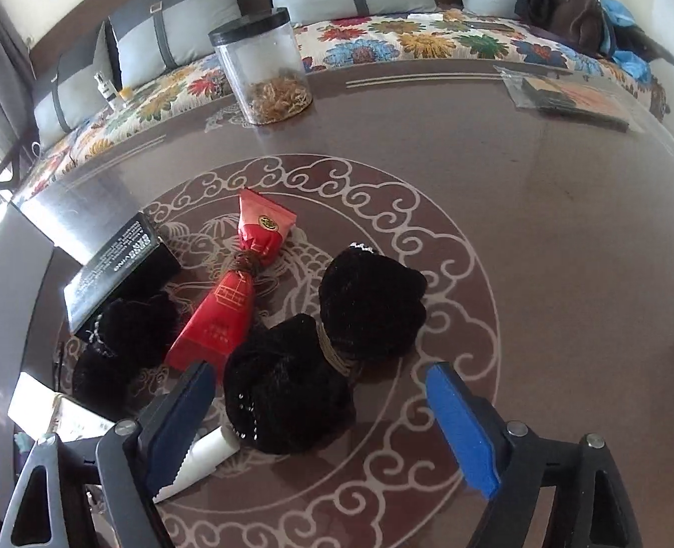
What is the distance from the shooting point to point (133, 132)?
61.2 cm

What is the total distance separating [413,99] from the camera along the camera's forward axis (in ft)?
0.928

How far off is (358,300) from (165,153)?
13.19 inches

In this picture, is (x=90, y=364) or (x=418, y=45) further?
(x=418, y=45)

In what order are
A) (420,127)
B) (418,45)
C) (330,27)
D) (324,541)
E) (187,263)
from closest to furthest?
(324,541) → (187,263) → (420,127) → (418,45) → (330,27)

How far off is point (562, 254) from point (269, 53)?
0.304 m

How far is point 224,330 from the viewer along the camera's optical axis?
157 millimetres

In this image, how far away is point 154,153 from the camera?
0.329 meters

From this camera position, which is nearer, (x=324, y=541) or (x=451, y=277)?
(x=324, y=541)

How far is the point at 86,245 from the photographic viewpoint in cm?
26.3

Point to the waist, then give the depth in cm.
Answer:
(239,283), 16.6 cm

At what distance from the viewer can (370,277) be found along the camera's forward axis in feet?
0.430

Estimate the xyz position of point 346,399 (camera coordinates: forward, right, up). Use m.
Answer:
(0.129, 0.005, -0.056)

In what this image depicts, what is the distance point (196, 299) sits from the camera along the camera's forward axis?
0.196 meters

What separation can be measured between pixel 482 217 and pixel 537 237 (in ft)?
0.139

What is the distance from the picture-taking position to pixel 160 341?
17.0 cm

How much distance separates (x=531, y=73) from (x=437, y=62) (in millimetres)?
136

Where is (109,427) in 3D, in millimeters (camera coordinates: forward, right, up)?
(116, -122, -83)
